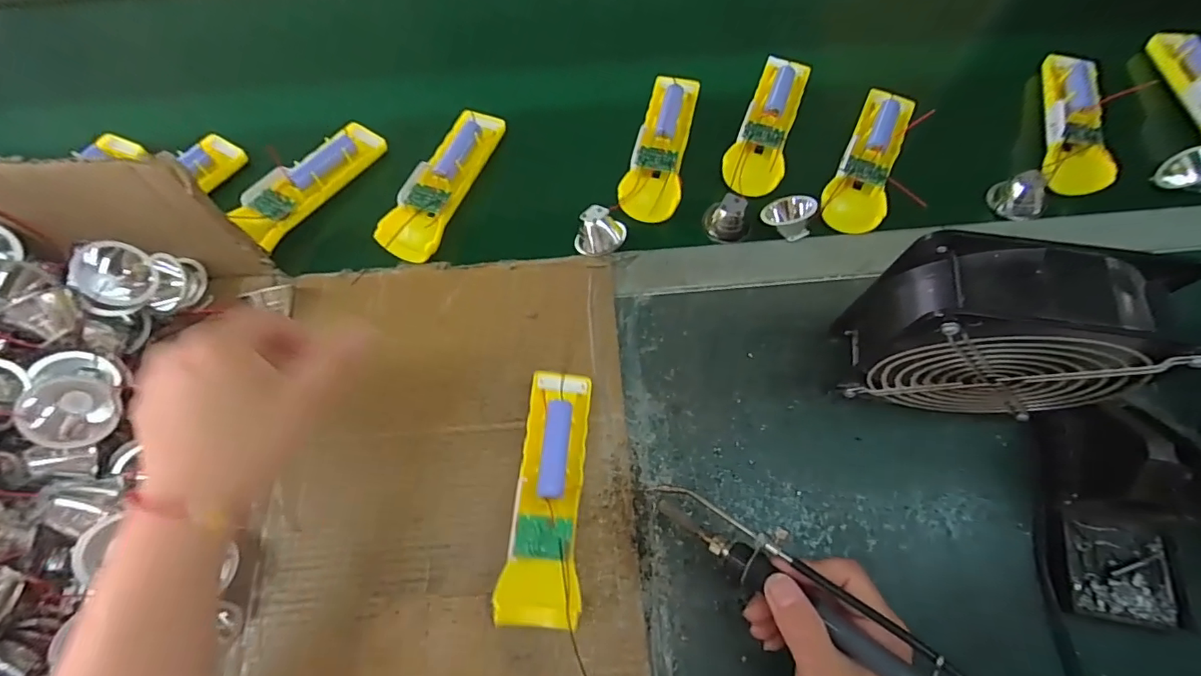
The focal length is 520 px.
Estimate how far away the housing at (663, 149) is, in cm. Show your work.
Edge pixels: (668, 76), (644, 222)
Actual size ~ 13.3 cm
Apparent size = sqrt((668 - 644)**2 + (222 - 76)**2) = 148 px
Depth = focal length * actual size / apparent size = 520 * 13.3 / 148 = 46.7 cm
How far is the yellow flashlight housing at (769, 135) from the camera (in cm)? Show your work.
Edge pixels: (781, 58), (746, 197)
Actual size ~ 13.0 cm
Apparent size = sqrt((781 - 746)**2 + (197 - 58)**2) = 143 px
Depth = focal length * actual size / apparent size = 520 * 13.0 / 143 = 47.3 cm
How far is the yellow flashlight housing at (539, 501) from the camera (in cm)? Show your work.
Edge pixels: (547, 372), (536, 627)
Actual size ~ 17.1 cm
Apparent size = sqrt((547 - 536)**2 + (627 - 372)**2) = 255 px
Depth = focal length * actual size / apparent size = 520 * 17.1 / 255 = 34.9 cm
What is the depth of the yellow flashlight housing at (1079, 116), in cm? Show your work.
Edge pixels: (1075, 56), (1076, 197)
Actual size ~ 11.7 cm
Apparent size = sqrt((1076 - 1075)**2 + (197 - 56)**2) = 141 px
Depth = focal length * actual size / apparent size = 520 * 11.7 / 141 = 43.1 cm
